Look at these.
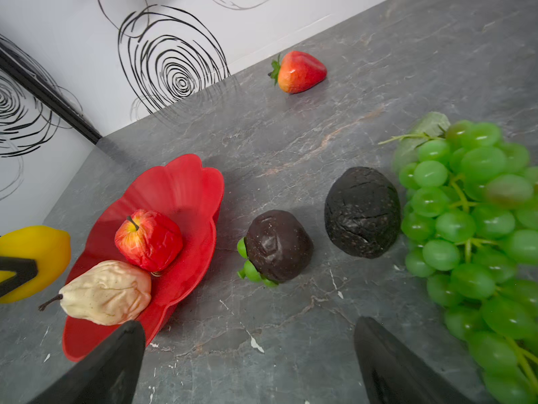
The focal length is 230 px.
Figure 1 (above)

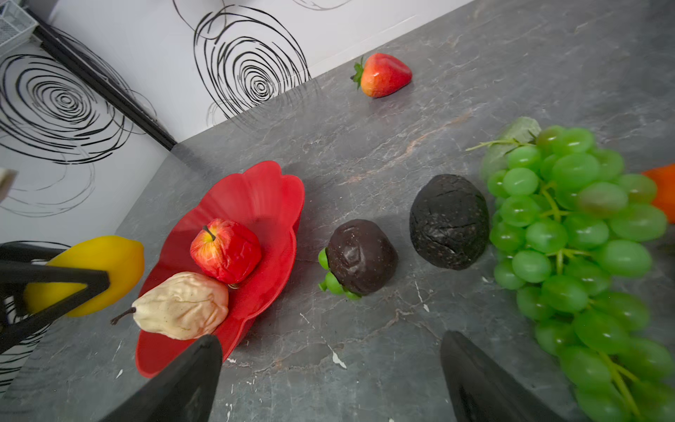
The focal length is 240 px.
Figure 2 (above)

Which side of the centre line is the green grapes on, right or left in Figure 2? Right
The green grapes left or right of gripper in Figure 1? Right
